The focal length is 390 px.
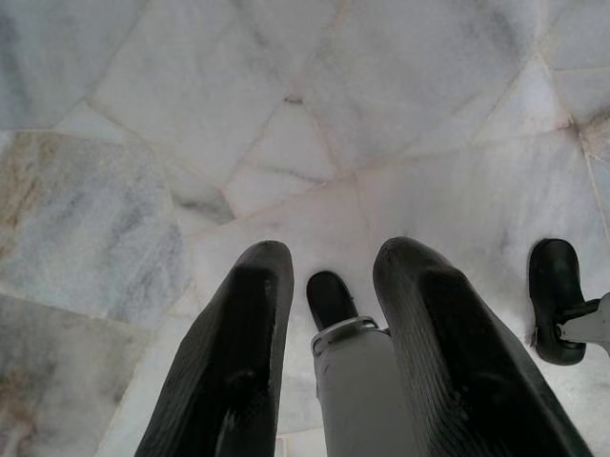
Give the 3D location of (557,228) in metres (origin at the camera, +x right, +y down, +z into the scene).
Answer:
(0.411, 0.000, 0.638)

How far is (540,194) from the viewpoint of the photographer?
640 mm

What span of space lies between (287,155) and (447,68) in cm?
31.0

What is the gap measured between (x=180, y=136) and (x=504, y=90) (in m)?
0.567

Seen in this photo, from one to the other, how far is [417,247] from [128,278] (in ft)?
2.360

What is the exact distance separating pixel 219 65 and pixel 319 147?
237 mm

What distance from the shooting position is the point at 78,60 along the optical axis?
2.413 feet

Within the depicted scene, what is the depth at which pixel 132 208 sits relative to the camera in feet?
2.346

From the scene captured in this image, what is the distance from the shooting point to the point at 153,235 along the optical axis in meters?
0.709

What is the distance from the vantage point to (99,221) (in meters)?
0.723

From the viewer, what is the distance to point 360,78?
0.670 m

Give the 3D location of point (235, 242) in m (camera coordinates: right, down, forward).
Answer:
(-0.127, 0.024, 0.690)

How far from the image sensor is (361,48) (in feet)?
2.200

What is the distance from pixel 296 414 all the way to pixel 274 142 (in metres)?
0.479

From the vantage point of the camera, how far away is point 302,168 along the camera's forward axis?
67.8 centimetres

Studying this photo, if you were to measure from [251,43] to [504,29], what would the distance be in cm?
43.4

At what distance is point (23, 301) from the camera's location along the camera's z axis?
0.739m

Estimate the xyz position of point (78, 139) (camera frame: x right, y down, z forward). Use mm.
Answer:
(-431, -169, 729)
